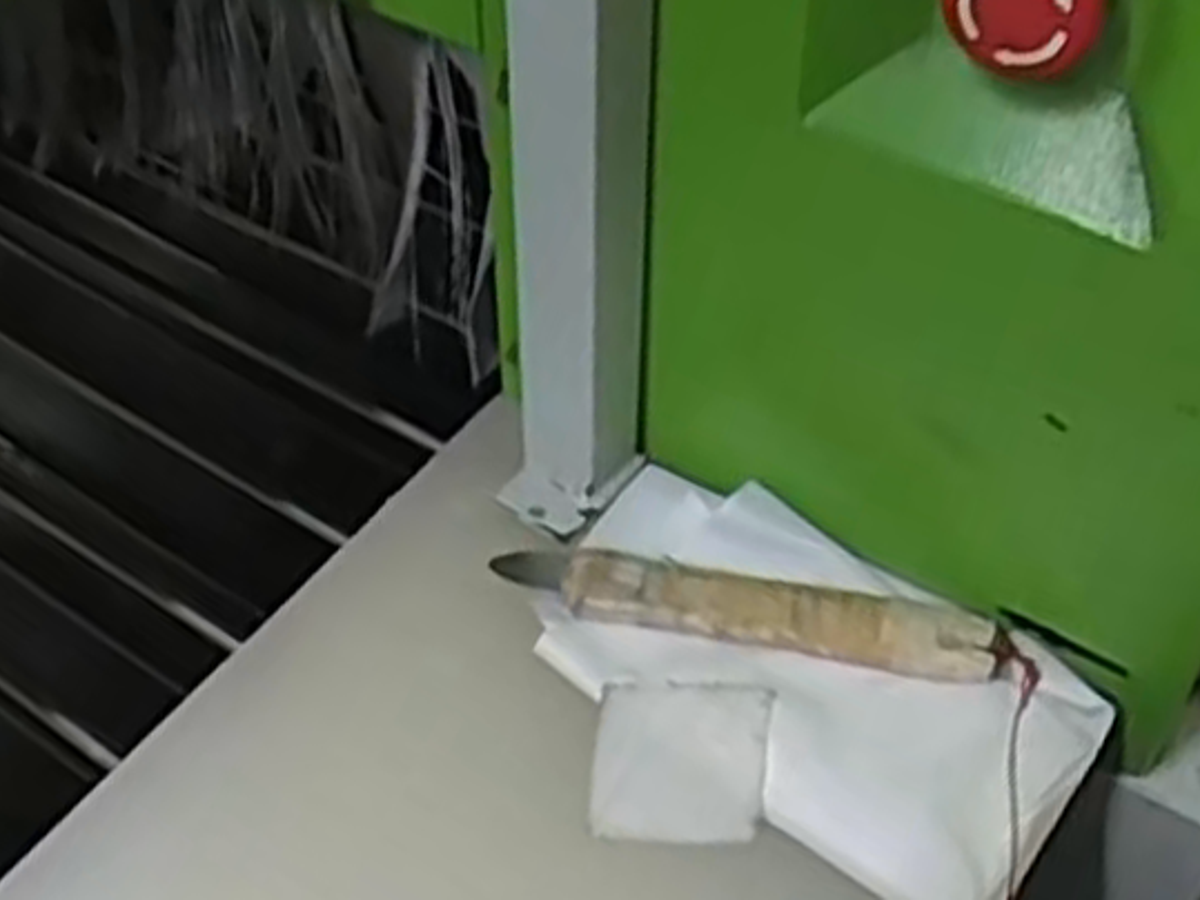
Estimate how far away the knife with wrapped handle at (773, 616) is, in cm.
50.2
